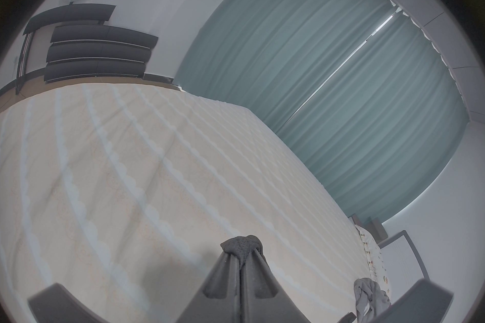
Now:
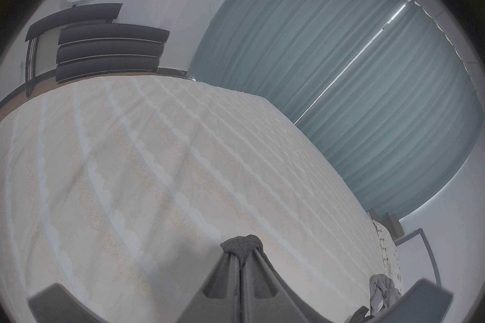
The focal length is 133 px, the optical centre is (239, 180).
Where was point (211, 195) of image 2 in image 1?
[181, 207]
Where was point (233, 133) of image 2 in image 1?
[210, 144]
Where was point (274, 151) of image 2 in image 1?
[252, 161]
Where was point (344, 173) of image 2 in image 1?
[326, 180]
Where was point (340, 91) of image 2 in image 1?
[322, 101]
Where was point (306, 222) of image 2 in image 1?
[282, 232]
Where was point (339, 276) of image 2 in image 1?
[319, 283]
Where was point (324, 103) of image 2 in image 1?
[306, 113]
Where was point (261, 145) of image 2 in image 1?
[238, 156]
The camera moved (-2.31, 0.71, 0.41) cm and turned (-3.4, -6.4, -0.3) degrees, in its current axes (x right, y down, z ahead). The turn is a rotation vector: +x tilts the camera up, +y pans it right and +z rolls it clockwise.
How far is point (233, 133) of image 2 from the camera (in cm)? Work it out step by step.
In image 1: (210, 144)
Lens distortion: small
Without the rotation = (210, 144) rotated by (3.4, 6.4, 0.3) degrees = (225, 136)
Parallax in x = 225 − 233 = -8 px, too small to triangulate
Estimated depth ≈ 33.2 cm
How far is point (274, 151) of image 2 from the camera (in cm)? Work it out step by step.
In image 1: (252, 161)
Lens distortion: small
Without the rotation = (252, 161) rotated by (3.4, 6.4, 0.3) degrees = (268, 153)
Parallax in x = 268 − 274 = -6 px, too small to triangulate
Estimated depth ≈ 40.8 cm
